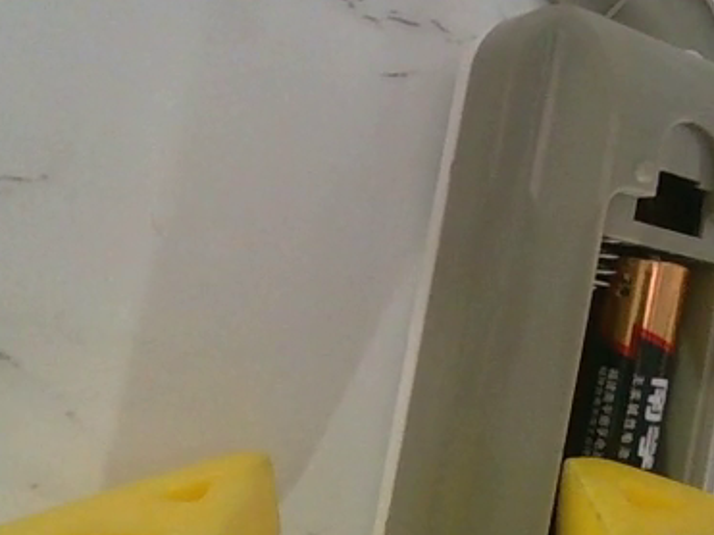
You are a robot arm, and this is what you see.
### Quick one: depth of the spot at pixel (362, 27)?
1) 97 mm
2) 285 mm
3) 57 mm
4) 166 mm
1

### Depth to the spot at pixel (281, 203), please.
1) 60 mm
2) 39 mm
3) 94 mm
3

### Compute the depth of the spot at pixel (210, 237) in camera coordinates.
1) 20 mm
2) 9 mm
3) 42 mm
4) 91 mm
4

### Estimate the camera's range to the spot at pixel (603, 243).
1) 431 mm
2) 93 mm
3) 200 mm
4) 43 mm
2

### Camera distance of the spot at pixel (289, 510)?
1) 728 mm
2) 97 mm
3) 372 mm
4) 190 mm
2

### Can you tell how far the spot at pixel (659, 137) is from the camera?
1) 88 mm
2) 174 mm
1

